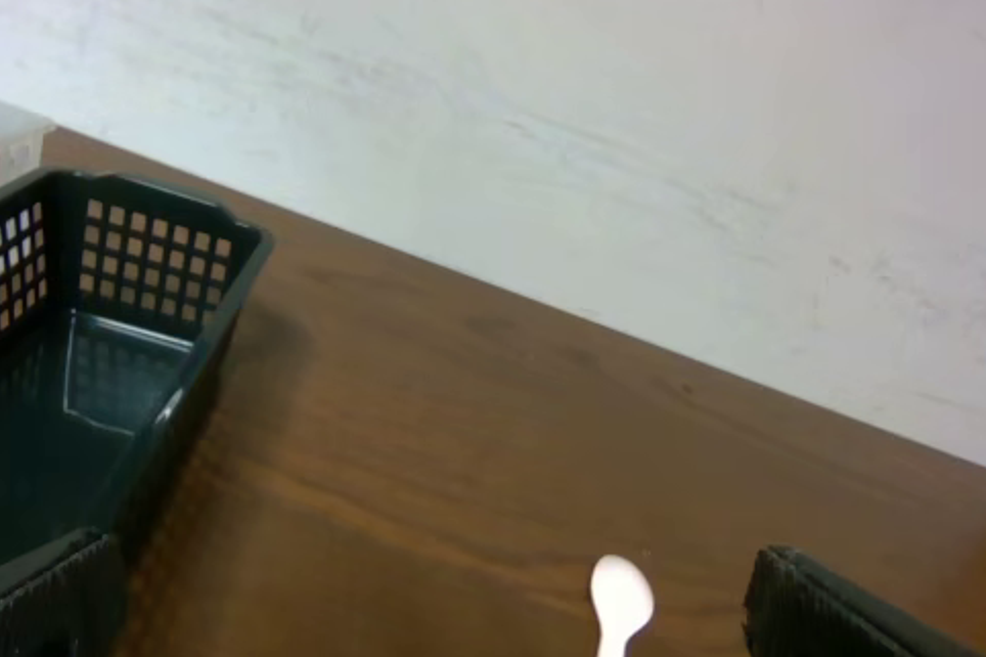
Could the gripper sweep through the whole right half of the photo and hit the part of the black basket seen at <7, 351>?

no

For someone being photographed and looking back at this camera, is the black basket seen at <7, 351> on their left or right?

right

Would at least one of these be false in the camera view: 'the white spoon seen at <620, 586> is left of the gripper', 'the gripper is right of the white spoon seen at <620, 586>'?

yes

